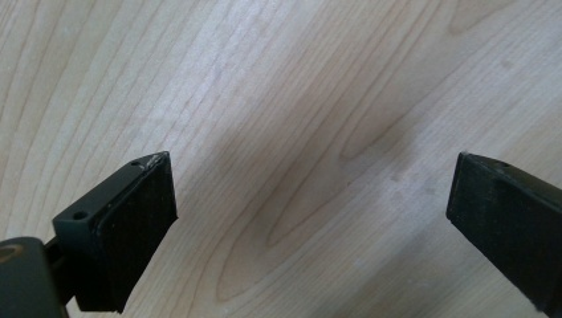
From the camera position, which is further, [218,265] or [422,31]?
[218,265]

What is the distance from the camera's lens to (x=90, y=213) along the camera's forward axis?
5.7 centimetres

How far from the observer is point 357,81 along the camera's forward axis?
0.107m

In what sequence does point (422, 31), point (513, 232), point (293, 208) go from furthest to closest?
1. point (293, 208)
2. point (422, 31)
3. point (513, 232)

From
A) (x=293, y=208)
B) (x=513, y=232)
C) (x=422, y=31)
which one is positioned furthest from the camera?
(x=293, y=208)

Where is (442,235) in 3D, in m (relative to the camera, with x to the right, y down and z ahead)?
(0.068, 0.032, 0.122)

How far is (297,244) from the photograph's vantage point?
127 mm

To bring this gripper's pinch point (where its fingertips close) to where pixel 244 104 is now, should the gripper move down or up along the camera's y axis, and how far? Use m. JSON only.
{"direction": "up", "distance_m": 0.029}

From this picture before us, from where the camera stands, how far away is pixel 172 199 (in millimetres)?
88

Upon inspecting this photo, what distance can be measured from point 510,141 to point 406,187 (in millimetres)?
42

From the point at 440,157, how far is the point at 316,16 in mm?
72

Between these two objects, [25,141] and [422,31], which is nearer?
[422,31]

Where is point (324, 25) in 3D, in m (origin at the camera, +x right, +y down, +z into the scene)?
(0.015, -0.048, 0.102)

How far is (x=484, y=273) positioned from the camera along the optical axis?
0.125 m

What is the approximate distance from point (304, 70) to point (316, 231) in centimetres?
6.7

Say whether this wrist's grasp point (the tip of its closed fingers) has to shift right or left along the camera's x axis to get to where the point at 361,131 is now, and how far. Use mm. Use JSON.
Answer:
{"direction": "right", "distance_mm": 22}

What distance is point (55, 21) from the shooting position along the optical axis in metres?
0.108

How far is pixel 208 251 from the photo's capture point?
13.1 centimetres

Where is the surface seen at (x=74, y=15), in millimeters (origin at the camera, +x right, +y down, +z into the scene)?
(-77, -54, 107)

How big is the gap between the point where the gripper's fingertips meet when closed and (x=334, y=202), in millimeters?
18

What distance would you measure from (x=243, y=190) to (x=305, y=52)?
0.060 metres

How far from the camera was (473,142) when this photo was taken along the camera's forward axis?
0.110 metres

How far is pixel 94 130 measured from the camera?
12.0 centimetres

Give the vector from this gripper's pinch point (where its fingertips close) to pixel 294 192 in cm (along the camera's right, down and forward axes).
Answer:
(-0.4, 0.7, 0.8)

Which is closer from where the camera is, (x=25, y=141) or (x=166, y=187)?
(x=166, y=187)

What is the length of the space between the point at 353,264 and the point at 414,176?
0.047 m

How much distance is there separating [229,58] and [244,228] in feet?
0.233
